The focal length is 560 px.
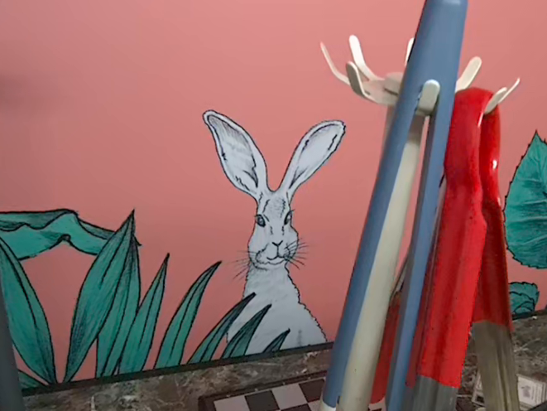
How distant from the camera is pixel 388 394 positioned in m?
0.25

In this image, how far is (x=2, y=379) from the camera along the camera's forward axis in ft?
1.55

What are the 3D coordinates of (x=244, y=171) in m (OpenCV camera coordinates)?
(-0.028, -0.035, 0.664)

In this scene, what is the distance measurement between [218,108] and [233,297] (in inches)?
8.78

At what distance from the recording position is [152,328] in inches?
27.72

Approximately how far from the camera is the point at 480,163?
22.7 centimetres

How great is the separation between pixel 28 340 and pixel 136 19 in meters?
0.35

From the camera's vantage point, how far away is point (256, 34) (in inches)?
24.17

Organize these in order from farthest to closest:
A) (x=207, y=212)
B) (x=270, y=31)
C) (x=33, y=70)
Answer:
(x=207, y=212) > (x=270, y=31) > (x=33, y=70)

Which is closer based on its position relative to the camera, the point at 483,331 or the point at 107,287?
the point at 483,331

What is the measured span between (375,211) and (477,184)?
4.5cm

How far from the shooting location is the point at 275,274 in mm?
722

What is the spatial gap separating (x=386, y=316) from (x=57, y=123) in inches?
17.50

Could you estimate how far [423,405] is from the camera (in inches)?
9.24

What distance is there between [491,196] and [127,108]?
45.0 centimetres

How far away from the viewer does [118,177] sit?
2.068 feet

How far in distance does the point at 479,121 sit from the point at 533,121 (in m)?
0.59

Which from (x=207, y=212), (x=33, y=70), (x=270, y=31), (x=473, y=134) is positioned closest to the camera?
(x=473, y=134)

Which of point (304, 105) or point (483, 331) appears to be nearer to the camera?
point (483, 331)

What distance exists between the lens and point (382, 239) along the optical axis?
239 mm

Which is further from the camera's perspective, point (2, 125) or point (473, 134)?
point (2, 125)

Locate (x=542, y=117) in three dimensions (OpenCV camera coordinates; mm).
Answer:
(378, -116, 742)

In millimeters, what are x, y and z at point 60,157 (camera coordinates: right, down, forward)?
(-207, -42, 609)
